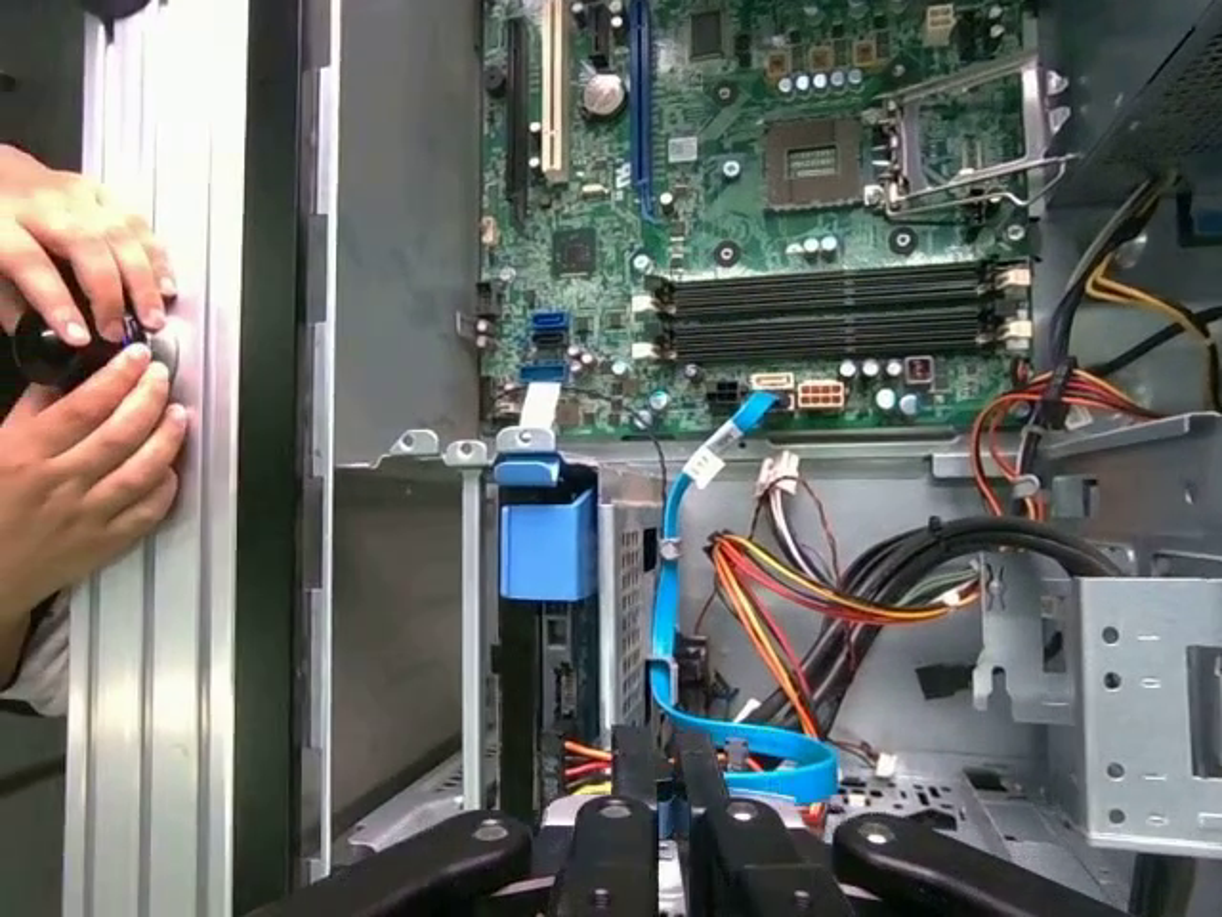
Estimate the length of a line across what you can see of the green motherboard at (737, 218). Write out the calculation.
Physical size ≈ 24.2 cm
Endpoints: (484, 218), (1028, 218)
Apparent size = 1028 − 484 = 544 px
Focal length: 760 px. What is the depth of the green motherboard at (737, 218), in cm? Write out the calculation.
Distance from the camera = focal length × physical size ÷ apparent size = 760 × 24.2 ÷ 544 = 33.8 cm
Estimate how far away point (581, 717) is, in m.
0.213
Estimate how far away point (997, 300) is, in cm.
29.7
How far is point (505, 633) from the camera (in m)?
0.214
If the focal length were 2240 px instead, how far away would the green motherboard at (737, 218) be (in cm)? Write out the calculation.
Distance from the camera = focal length × physical size ÷ apparent size = 2240 × 24.2 ÷ 544 = 99.6 cm
